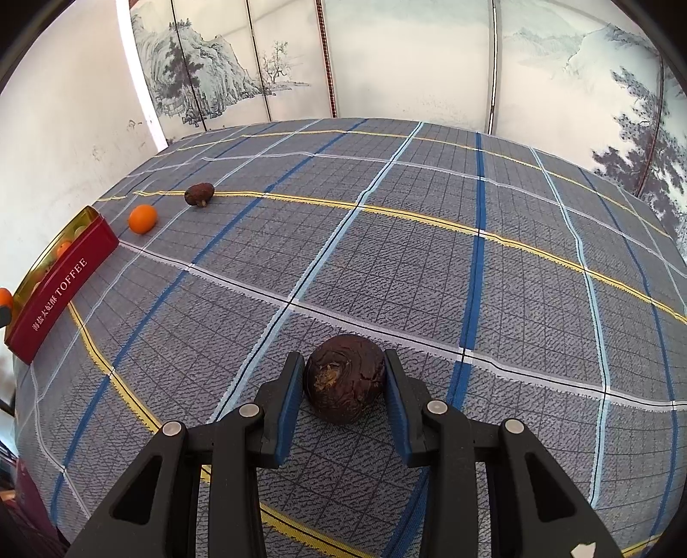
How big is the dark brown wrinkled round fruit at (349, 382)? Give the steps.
True size ≈ 3.2 cm
Edge pixels: (311, 353), (374, 400)
Size in the image = √((374 - 311)² + (400 - 353)²) = 79 px
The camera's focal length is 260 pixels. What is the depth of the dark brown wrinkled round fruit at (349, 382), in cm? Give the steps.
Depth = focal length × true size / size in the image = 260 × 3.2 / 79 = 10.5 cm
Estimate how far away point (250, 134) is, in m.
0.455
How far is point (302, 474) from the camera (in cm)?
9.6
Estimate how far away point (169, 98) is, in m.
1.043
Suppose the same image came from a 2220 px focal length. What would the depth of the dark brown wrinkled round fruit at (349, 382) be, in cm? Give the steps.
Depth = focal length × true size / size in the image = 2220 × 3.2 / 79 = 89.9 cm
